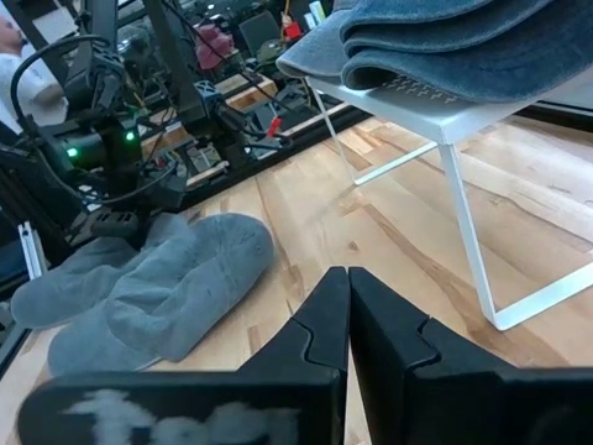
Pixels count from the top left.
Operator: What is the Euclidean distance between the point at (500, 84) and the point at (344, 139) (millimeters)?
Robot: Roughly 553 millimeters.
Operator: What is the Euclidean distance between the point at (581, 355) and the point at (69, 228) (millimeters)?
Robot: Roughly 810 millimeters.
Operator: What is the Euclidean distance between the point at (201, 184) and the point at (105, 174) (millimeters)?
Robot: Roughly 233 millimeters.
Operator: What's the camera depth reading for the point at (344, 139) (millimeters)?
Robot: Roughly 727 millimeters.
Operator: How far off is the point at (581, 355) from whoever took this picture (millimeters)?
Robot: Roughly 223 millimeters.
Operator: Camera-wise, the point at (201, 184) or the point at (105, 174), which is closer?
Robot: The point at (105, 174).
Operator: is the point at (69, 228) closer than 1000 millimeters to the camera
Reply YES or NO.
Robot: YES.
